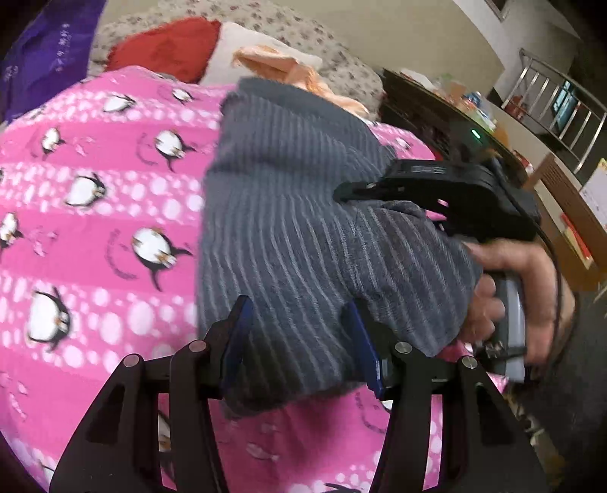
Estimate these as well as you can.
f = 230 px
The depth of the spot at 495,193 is 11.2 cm.
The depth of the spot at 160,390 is 6.2 cm.
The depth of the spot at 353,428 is 13.3 cm.
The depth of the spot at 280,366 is 10.6 cm.
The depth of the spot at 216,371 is 6.7 cm.
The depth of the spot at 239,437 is 10.7 cm.
